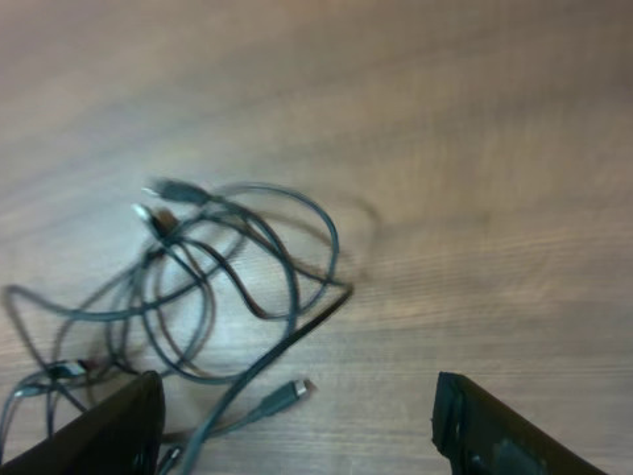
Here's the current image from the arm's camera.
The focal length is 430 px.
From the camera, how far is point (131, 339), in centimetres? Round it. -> 31 centimeters
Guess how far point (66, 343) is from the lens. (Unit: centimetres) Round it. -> 33 centimeters
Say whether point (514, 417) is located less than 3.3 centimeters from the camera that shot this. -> no
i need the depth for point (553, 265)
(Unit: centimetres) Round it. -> 22 centimeters
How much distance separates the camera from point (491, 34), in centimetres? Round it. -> 25 centimeters
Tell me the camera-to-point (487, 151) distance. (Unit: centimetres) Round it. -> 24 centimeters
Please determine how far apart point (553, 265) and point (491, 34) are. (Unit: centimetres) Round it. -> 13 centimeters
